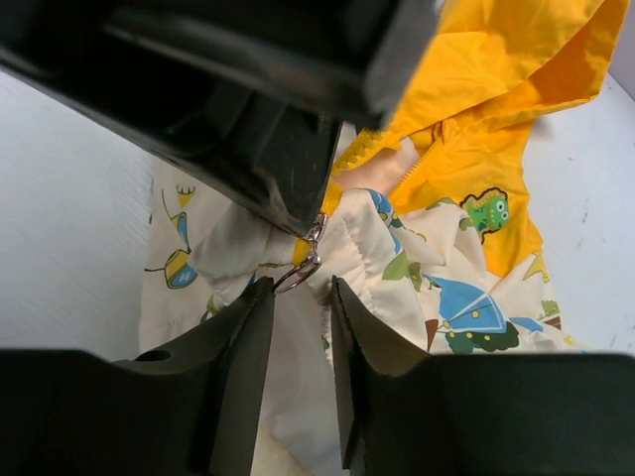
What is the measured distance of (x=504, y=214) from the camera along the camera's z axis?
34.7cm

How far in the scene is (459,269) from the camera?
288 millimetres

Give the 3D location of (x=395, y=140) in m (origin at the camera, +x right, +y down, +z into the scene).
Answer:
(0.067, -0.090, 0.337)

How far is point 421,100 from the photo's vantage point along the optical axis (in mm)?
346

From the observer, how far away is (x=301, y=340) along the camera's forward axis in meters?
0.28

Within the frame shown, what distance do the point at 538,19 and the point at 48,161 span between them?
0.42 metres

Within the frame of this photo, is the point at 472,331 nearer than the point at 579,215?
Yes

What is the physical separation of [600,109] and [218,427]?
1.949 feet

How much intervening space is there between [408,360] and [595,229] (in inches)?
18.11

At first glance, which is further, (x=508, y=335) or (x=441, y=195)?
(x=441, y=195)

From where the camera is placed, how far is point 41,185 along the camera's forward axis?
0.25 metres

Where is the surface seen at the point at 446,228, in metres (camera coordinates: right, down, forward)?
(0.098, -0.012, 0.294)

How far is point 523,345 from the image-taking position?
0.26 metres

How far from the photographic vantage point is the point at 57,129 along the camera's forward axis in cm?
25.8

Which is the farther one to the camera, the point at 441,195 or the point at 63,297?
the point at 441,195

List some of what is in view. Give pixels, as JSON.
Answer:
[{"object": "pull ring", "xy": [298, 275]}]

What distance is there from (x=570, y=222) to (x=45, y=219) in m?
0.48

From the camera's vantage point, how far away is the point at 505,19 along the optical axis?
371 mm
